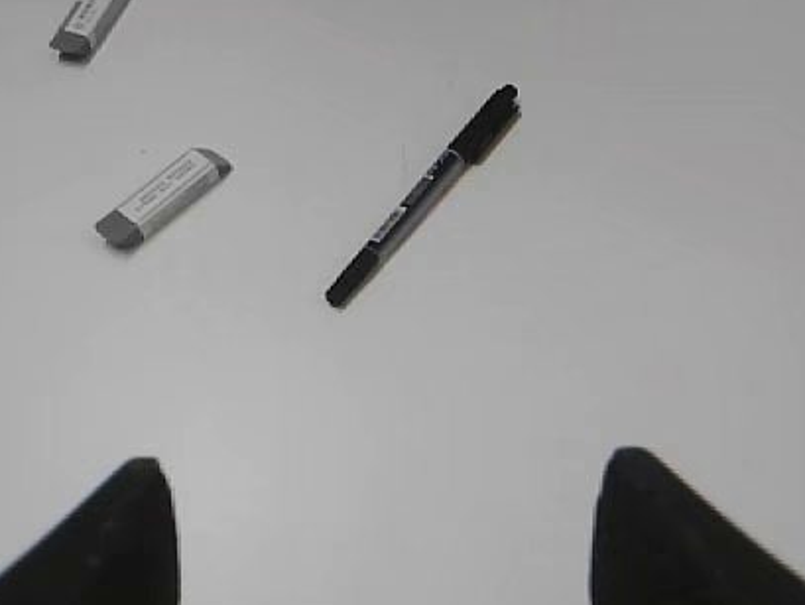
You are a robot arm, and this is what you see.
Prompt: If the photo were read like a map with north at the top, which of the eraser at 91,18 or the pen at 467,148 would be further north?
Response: the eraser

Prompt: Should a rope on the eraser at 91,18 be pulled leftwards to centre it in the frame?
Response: no

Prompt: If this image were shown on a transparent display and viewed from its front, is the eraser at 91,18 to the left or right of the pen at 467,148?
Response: left

